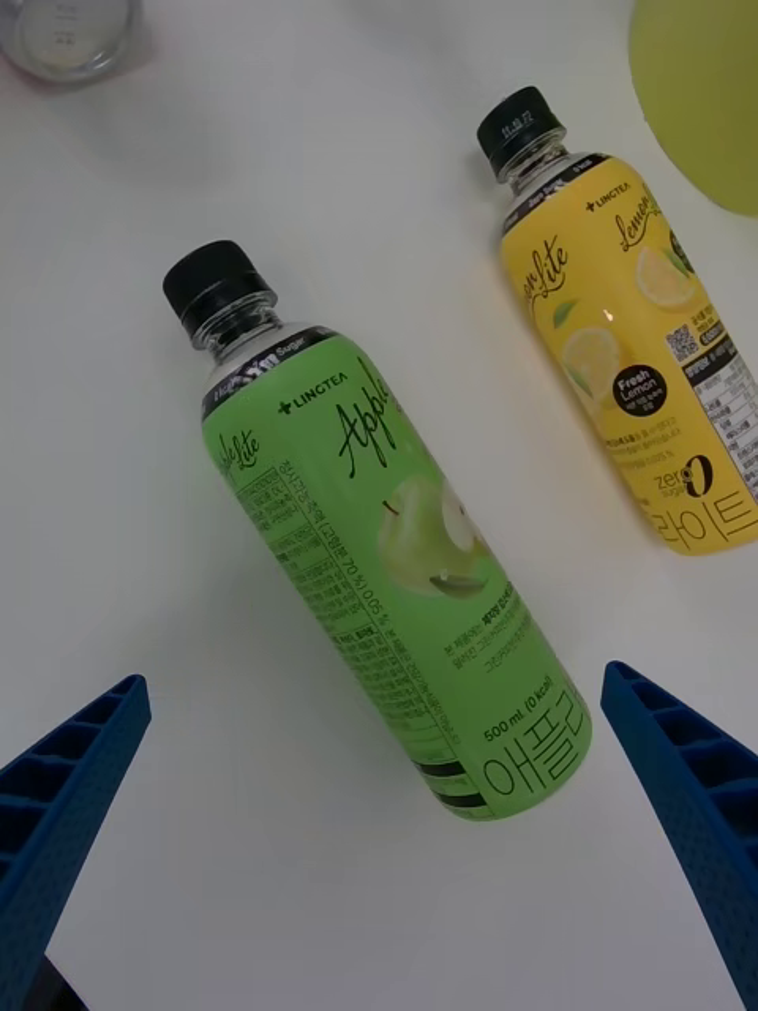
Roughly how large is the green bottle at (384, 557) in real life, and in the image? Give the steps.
True span ≈ 20.3 cm
Opposite edges: (192, 253), (538, 801)
Apparent span = √((538 − 192)² + (801 − 253)²) = 648 px
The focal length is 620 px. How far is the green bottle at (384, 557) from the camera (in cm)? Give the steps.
Distance = focal length × true span / apparent span = 620 × 20.3 / 648 = 19.4 cm
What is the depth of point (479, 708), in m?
0.188
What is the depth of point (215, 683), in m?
0.221
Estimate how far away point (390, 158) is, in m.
0.274
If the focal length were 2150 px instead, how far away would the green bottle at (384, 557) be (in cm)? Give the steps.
Distance = focal length × true span / apparent span = 2150 × 20.3 / 648 = 67.4 cm
